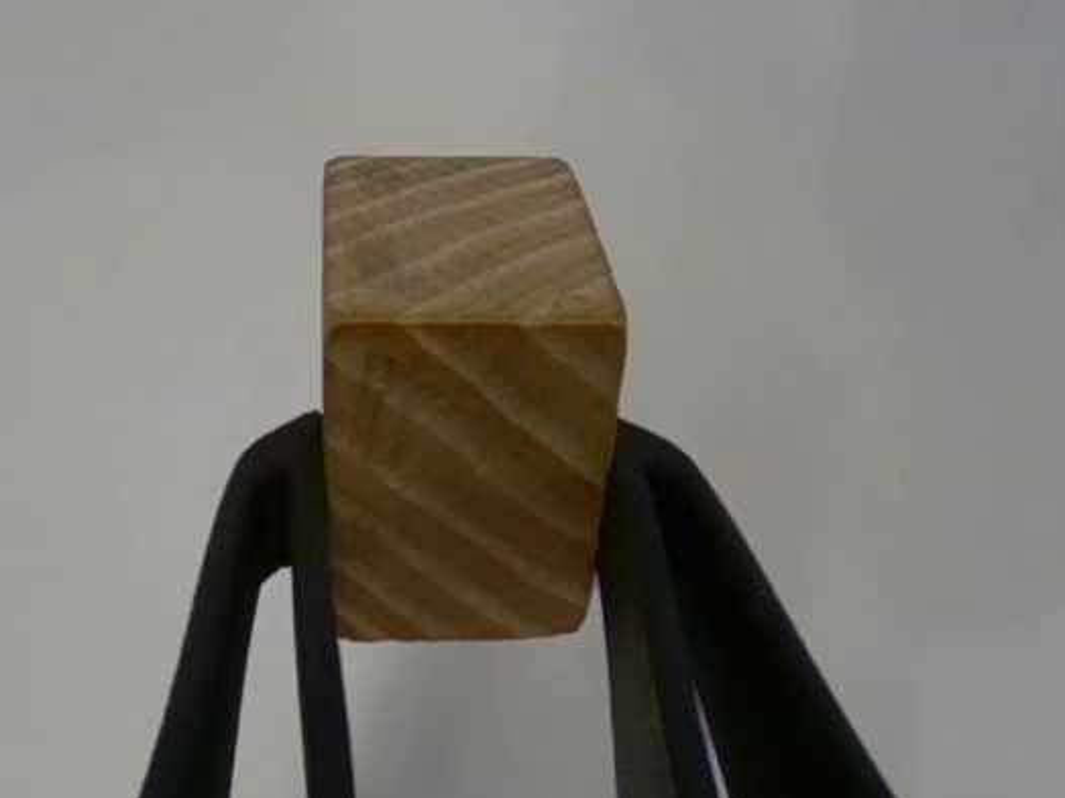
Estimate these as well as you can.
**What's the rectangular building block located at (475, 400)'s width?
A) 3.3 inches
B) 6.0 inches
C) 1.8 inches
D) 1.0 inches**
D

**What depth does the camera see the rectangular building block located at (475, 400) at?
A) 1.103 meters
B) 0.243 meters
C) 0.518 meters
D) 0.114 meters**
D

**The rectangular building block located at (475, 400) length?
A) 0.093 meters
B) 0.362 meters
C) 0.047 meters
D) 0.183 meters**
C

